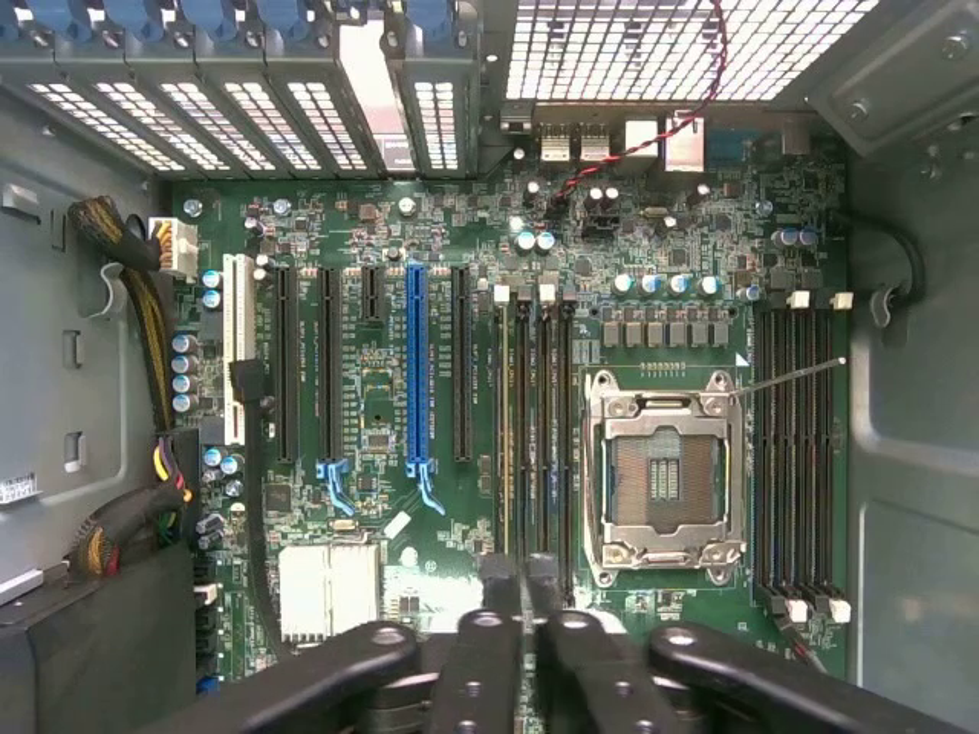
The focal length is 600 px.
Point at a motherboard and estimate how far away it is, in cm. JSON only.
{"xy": [511, 367], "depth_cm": 28.4}
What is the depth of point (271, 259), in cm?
28.0
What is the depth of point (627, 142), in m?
0.259
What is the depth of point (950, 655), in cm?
23.2
